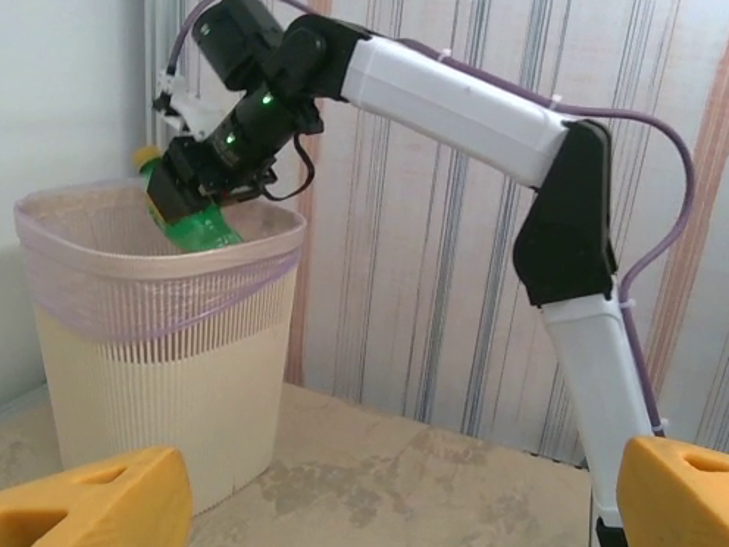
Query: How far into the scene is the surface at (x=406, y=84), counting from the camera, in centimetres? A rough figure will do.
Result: 42 cm
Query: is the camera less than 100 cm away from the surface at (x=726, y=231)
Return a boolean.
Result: True
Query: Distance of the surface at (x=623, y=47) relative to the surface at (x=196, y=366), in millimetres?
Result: 588 mm
